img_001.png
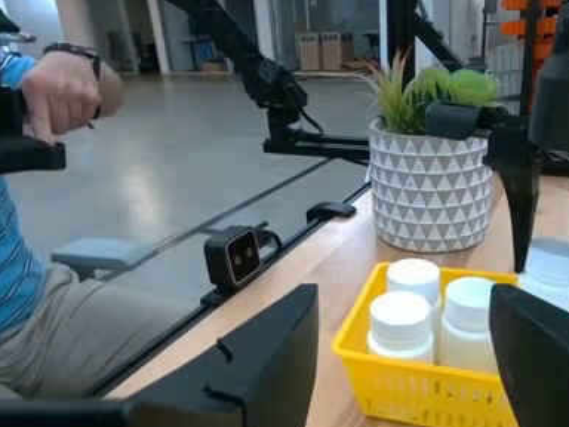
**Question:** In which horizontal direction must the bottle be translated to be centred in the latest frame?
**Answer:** left

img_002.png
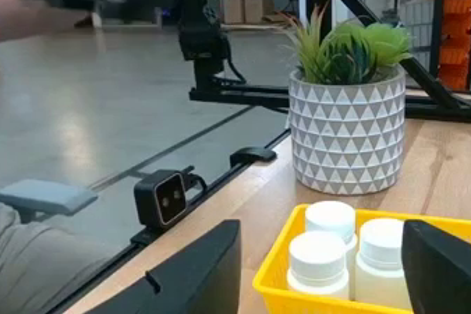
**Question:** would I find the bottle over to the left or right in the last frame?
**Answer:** right

